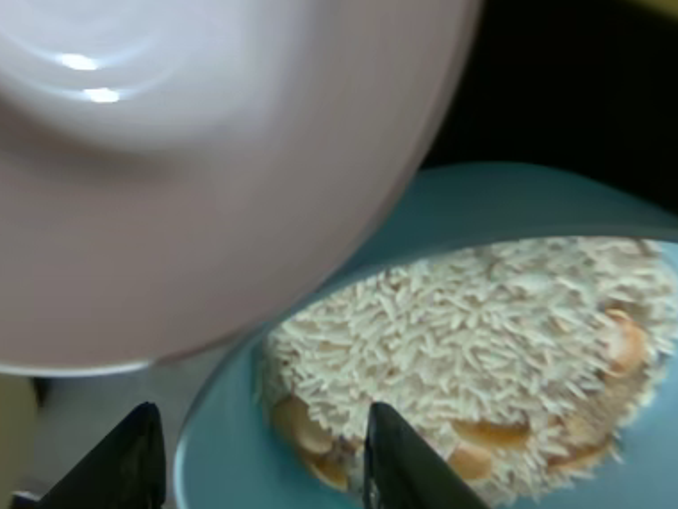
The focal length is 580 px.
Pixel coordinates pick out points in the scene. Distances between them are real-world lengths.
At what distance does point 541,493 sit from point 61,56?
161 mm

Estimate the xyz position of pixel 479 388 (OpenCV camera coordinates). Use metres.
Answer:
(0.033, 0.033, 0.148)

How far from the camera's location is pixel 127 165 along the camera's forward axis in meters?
0.115

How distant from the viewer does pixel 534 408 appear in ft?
0.502

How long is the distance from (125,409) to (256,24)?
0.373 feet

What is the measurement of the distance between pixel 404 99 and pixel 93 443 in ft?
0.495

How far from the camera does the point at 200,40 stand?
105 millimetres

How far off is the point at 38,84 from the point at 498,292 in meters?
0.107

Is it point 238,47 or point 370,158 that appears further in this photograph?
point 238,47

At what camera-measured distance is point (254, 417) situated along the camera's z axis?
0.148 meters

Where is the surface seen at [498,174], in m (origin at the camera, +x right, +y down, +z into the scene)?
(0.030, -0.016, 0.117)

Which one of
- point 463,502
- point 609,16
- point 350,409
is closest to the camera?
point 463,502

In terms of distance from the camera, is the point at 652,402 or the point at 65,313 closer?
the point at 65,313

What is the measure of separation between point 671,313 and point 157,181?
0.117 m

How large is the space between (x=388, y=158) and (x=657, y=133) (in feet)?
0.251

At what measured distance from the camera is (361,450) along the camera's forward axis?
0.157 metres

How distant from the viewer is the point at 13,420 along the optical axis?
14.0 cm

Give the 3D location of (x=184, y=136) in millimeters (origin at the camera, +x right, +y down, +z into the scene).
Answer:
(-32, -24, 115)

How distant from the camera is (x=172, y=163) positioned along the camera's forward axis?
11.7 centimetres

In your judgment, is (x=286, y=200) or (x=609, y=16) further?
(x=609, y=16)

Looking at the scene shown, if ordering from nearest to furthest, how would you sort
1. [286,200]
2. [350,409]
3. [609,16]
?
[286,200] < [609,16] < [350,409]

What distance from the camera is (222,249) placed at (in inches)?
3.65

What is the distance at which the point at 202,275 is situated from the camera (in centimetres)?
9.1
